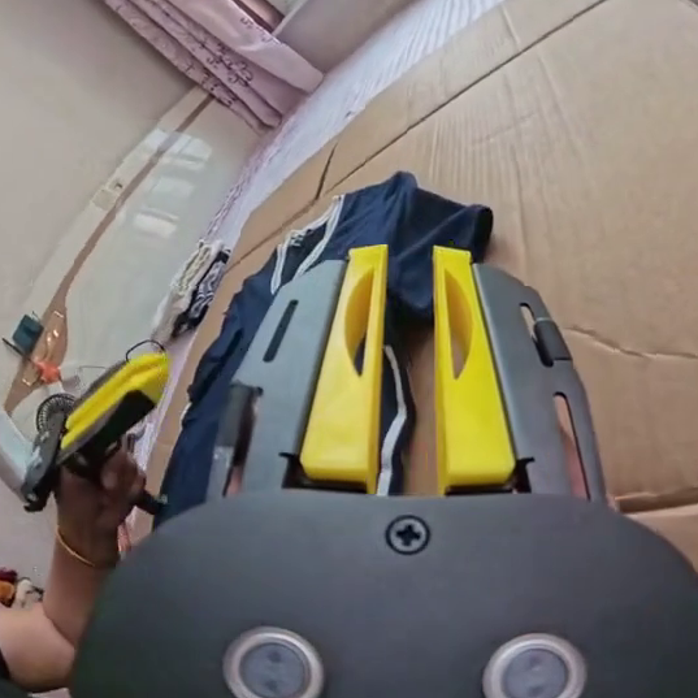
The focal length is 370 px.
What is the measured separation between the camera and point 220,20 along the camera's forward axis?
8.346ft

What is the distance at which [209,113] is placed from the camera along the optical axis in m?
3.37

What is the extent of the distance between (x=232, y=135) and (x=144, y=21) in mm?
1692

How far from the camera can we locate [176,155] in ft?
10.33

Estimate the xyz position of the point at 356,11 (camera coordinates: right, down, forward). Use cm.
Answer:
(-6.2, -311.6, 246.5)

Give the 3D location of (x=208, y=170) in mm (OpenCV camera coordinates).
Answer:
(-1501, -1715, 3324)

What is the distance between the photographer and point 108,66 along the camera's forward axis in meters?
2.73

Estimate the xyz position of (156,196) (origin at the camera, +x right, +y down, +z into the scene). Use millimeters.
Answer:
(-1854, -1295, 3008)

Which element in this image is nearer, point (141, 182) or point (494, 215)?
point (494, 215)

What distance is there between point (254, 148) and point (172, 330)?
8.358 ft

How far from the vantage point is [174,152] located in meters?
3.15

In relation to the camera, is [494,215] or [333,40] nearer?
[494,215]

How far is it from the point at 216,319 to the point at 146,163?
8.447ft

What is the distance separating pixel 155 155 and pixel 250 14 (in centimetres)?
176.6

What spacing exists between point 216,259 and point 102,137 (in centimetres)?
238.7

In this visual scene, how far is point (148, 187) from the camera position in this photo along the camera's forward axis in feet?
9.77

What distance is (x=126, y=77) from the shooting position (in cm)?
287.3

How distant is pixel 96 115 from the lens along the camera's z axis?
2.76 metres

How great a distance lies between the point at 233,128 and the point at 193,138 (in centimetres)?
49.7

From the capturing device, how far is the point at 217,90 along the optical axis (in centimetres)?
330.3
